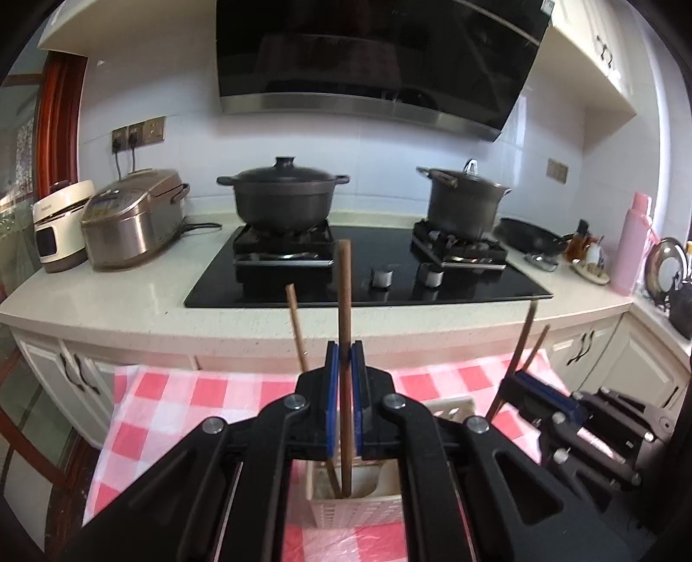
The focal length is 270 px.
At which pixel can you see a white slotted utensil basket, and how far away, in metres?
(354,508), 0.145 metres

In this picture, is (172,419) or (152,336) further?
(152,336)

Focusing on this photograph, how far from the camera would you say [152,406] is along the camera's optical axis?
30.5cm

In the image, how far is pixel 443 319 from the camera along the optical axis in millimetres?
421

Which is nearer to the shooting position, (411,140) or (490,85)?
(490,85)

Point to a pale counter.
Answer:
(108,311)

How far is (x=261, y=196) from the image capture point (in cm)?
48.4

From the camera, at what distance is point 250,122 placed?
702mm

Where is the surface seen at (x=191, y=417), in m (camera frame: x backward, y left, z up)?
(-0.309, 0.225, -0.195)

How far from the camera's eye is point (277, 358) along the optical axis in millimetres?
385

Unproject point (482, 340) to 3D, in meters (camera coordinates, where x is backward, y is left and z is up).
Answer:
(-0.422, -0.243, -0.099)

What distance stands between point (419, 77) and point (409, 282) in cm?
58.7

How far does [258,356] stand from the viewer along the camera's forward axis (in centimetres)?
36.4

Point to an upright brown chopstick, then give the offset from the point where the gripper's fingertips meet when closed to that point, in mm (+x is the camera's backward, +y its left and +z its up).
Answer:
(344,294), offset (3, 0, 30)

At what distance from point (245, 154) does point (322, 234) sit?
1.495 feet

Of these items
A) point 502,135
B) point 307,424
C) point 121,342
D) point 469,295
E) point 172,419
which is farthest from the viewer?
point 502,135

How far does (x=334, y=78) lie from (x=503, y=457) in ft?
2.611

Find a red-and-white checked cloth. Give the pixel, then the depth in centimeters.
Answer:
(173,402), 32.3 centimeters

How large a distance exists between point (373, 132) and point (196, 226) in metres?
0.651

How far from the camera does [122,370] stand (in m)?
0.352

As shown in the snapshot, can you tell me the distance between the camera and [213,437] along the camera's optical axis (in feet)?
0.187
